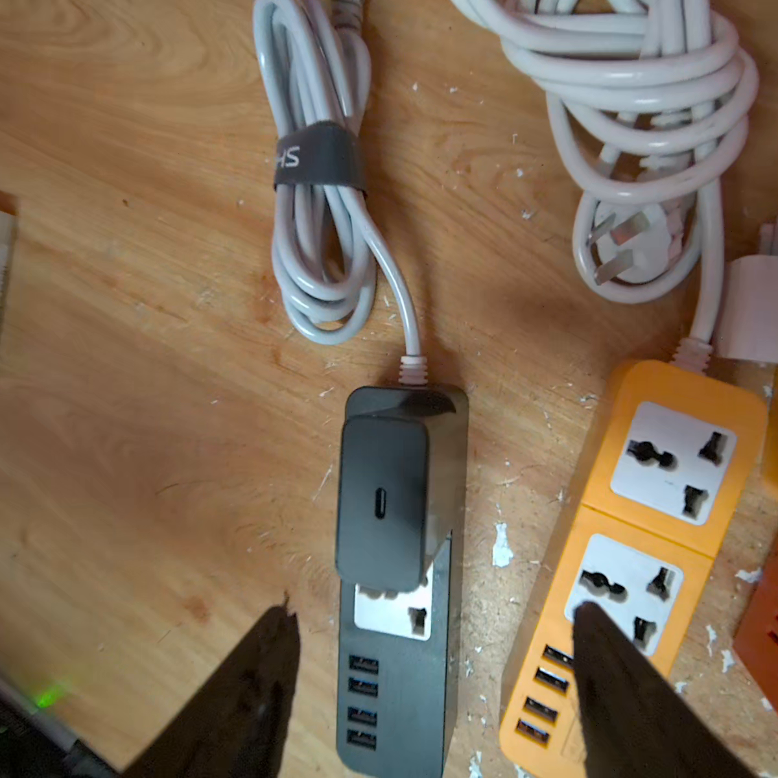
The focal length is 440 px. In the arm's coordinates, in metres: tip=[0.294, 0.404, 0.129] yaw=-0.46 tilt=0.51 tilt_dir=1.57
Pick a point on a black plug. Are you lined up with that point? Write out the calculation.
Black plug: pixel (381, 505)
Going straight down, the gripper lands at: (493, 495)
Error right in the image ≈ -0.025 m
Error up in the image ≈ 0.016 m, ignoring height (the point only appears below the landing spot because of the viewpoint)
Image right, in the arm's axes = (cos(yaw), sin(yaw)) = (cos(-0.46), sin(-0.46)) = (0.896, -0.444)
Image up, in the arm's axes = (-sin(yaw), cos(yaw)) = (0.444, 0.896)
Move = error right · image right + error up · image up = -0.025 · (0.896, -0.444) + 0.016 · (0.444, 0.896) = (-0.015, 0.025) m
Target = tip + move = (0.294, 0.404) + (-0.015, 0.025) = (0.279, 0.429) m
Distance to move = √((-0.015)² + 0.025²) = 0.029 m
Lined up (within 0.02 m)? 0.029 ≥ 0.02, so no
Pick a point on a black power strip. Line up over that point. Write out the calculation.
Black power strip: pixel (396, 700)
Going straight down, the gripper lands at: (493, 495)
Error right in the image ≈ -0.037 m
Error up in the image ≈ -0.076 m
Image right, in the arm's axes = (cos(yaw), sin(yaw)) = (cos(-0.46), sin(-0.46)) = (0.896, -0.444)
Image up, in the arm's axes = (-sin(yaw), cos(yaw)) = (0.444, 0.896)
Move = error right · image right + error up · image up = -0.037 · (0.896, -0.444) + (-0.076) · (0.444, 0.896) = (-0.067, -0.052) m
Target = tip + move = (0.294, 0.404) + (-0.067, -0.052) = (0.227, 0.352) m
Distance to move = √((-0.067)² + (-0.052)²) = 0.085 m
Already lined up (within 0.02 m)? 0.085 ≥ 0.02, so no
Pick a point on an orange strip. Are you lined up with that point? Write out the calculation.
Orange strip: pixel (685, 383)
Going straight down, the gripper lands at: (493, 495)
Error right in the image ≈ 0.071 m
Error up in the image ≈ 0.050 m
Image right, in the arm's axes = (cos(yaw), sin(yaw)) = (cos(-0.46), sin(-0.46)) = (0.896, -0.444)
Image up, in the arm's axes = (-sin(yaw), cos(yaw)) = (0.444, 0.896)
Move = error right · image right + error up · image up = 0.071 · (0.896, -0.444) + 0.050 · (0.444, 0.896) = (0.086, 0.013) m
Target = tip + move = (0.294, 0.404) + (0.086, 0.013) = (0.380, 0.417) m
Distance to move = √(0.086² + 0.013²) = 0.087 m
Lined up (within 0.02 m)? 0.087 ≥ 0.02, so no
